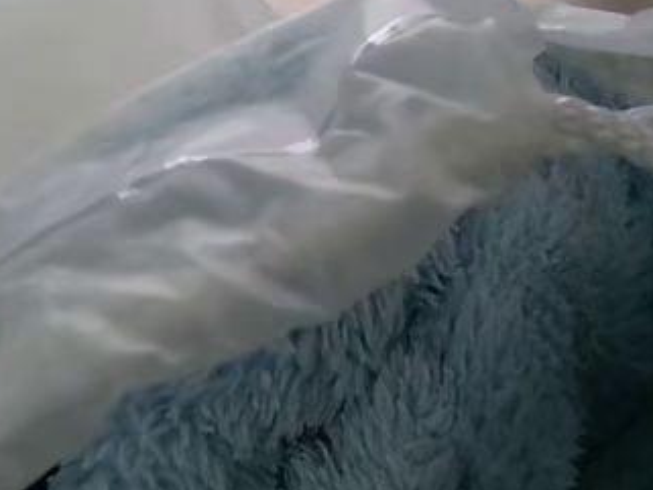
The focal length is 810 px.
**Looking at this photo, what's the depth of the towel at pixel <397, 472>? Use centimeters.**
6.8 cm, roughly.

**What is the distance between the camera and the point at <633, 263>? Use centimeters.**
7.6 cm or so.

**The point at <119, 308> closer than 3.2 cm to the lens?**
No.

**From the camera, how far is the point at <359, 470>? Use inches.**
The camera is 2.7 in from the point at <359, 470>.

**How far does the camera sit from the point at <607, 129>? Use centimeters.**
Estimated at 6.8 cm.

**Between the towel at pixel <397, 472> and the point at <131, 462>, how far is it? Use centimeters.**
That's roughly 2.2 cm.

